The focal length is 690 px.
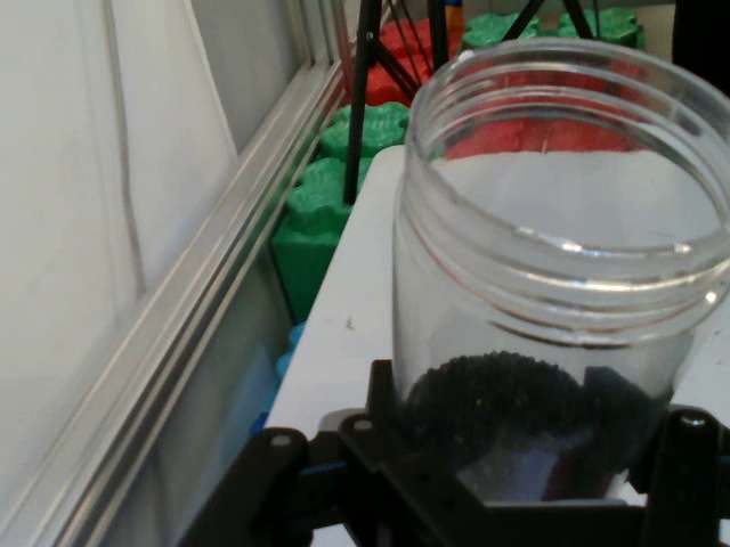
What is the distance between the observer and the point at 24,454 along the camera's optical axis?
56.7 cm

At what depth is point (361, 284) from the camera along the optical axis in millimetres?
636

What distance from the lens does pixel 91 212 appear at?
0.644m

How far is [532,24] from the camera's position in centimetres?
116.4

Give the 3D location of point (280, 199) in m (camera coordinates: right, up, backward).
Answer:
(-0.106, 0.092, -0.860)

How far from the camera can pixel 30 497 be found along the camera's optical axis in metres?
0.516

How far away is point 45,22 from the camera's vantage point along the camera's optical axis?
584mm

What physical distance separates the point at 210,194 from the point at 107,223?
0.601 ft

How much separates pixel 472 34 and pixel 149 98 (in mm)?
641

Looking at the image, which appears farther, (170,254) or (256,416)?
(256,416)

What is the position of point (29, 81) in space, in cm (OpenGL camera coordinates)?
(-27.5, 15.8, -57.0)

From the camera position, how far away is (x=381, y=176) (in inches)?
30.46

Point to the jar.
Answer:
[559, 286]

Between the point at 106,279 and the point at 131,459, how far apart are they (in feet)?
0.606

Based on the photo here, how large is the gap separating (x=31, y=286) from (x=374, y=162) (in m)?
0.388

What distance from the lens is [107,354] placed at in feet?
2.135

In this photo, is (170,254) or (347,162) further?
(347,162)
